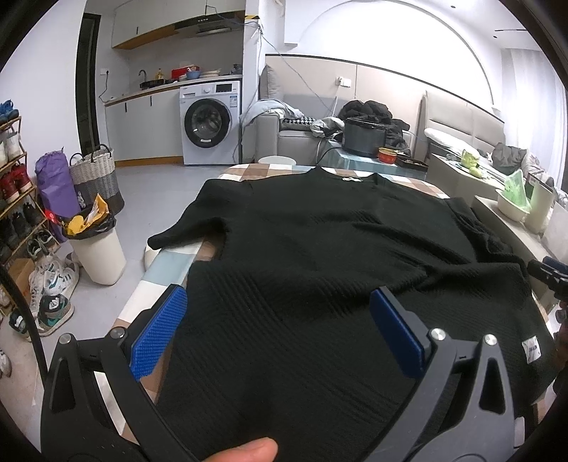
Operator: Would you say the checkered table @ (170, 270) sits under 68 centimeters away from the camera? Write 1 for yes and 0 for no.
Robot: 1
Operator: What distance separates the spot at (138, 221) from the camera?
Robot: 137 centimeters.
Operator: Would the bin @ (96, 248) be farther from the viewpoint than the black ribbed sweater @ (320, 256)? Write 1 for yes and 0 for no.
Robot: 1
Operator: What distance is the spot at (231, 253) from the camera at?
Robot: 34 centimeters.
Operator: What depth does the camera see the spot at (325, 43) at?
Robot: 196 centimeters.
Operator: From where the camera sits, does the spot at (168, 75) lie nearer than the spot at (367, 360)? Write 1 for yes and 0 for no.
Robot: 0
